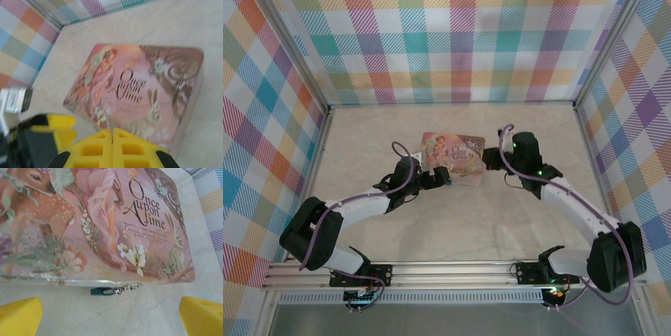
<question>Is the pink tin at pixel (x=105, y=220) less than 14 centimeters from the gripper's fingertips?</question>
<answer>yep</answer>
